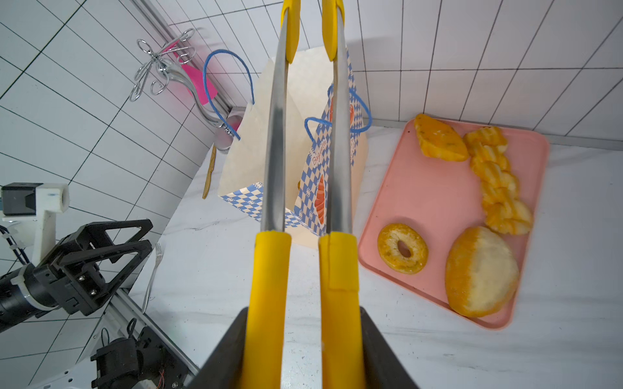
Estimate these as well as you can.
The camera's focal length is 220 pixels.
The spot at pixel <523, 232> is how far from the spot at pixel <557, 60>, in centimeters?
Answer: 26.8 cm
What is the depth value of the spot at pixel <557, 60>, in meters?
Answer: 0.352 m
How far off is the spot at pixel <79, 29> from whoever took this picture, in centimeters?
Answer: 53.6 cm
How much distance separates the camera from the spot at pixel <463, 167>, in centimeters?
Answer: 47.6 cm
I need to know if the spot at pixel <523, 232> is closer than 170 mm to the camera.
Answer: Nope
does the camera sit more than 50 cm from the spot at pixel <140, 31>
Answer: Yep
